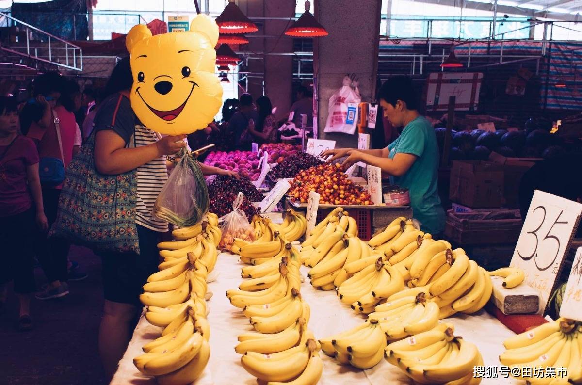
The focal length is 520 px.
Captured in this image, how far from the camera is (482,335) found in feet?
6.90

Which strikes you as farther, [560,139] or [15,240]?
[560,139]

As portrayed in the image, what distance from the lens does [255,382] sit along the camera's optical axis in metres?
1.70

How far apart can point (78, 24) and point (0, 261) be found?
16.3 m

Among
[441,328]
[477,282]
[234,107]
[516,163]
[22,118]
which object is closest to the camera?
[441,328]

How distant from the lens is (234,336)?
207 centimetres

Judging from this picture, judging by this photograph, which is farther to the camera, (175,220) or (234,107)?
(234,107)

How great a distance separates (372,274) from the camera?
2.48 meters

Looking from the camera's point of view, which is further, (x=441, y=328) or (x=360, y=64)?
(x=360, y=64)

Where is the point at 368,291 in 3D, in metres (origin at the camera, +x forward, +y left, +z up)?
(2.37, -0.35, -0.45)

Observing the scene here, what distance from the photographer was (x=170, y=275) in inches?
94.8

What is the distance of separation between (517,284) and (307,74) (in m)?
17.3

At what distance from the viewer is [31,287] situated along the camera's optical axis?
4727 millimetres

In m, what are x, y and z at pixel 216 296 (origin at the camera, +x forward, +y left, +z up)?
(2.53, 0.36, -0.51)

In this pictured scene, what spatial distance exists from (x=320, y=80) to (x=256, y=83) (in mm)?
14193

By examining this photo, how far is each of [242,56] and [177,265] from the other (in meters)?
16.4

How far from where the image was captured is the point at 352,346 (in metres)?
1.72

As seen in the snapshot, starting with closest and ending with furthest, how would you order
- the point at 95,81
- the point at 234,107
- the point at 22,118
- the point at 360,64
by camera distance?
the point at 22,118, the point at 360,64, the point at 234,107, the point at 95,81

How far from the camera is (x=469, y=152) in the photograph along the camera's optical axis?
8828 mm

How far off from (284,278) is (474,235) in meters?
4.24

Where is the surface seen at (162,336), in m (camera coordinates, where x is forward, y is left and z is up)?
(1.87, 0.47, -0.52)

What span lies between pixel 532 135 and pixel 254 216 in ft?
22.2

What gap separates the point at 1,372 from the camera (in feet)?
13.1
